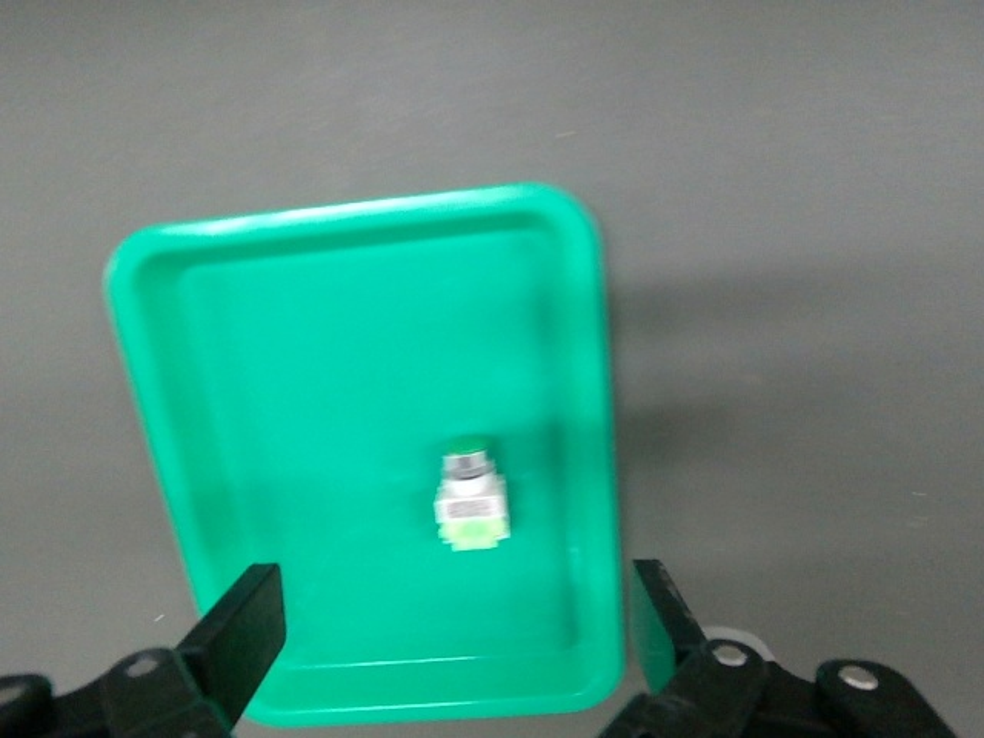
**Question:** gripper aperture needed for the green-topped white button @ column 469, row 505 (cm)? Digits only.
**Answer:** 3.9

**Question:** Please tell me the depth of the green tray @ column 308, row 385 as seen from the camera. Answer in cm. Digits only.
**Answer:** 35.7

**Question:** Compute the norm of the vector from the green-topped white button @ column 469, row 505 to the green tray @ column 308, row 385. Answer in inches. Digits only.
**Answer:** 4.7

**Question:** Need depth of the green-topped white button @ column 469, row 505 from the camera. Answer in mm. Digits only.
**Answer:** 345

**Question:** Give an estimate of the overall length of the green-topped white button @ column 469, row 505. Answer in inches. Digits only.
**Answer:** 2.5

